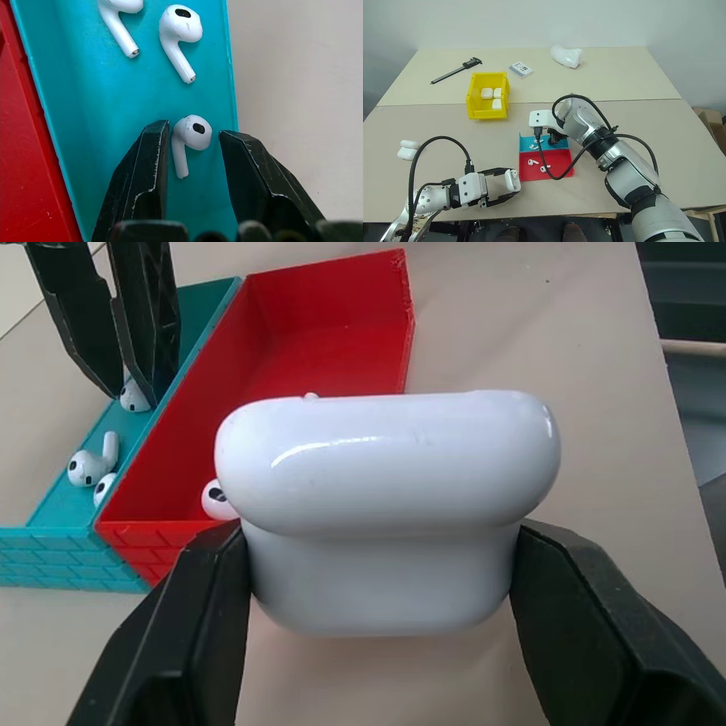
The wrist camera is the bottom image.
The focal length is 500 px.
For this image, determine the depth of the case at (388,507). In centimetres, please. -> 7.1 centimetres
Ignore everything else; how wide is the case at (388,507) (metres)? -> 0.043 metres
